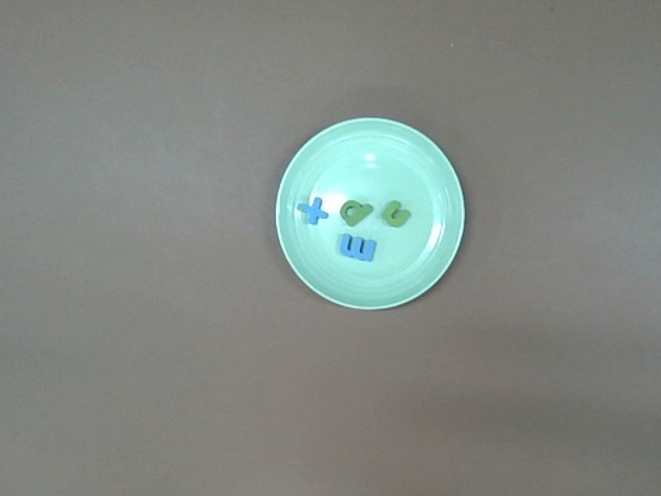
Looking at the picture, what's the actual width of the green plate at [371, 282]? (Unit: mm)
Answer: 201 millimetres
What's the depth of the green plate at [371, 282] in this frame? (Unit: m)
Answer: 0.604 metres
